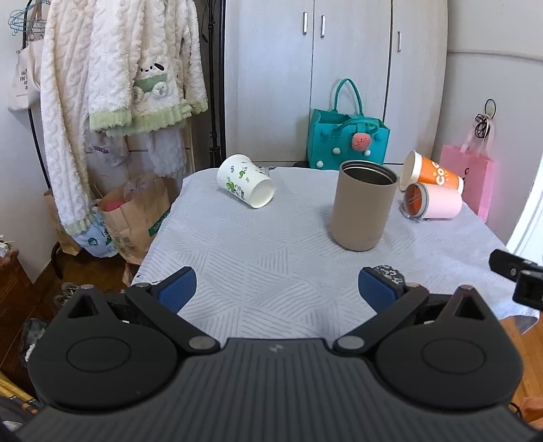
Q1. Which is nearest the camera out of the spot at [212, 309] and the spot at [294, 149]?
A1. the spot at [212, 309]

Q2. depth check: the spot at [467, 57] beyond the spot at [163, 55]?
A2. yes

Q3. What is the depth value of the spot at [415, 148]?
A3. 112.4 cm

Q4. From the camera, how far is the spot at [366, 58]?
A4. 88.1 cm

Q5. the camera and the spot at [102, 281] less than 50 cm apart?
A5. no

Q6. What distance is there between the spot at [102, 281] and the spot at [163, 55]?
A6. 104.9 cm

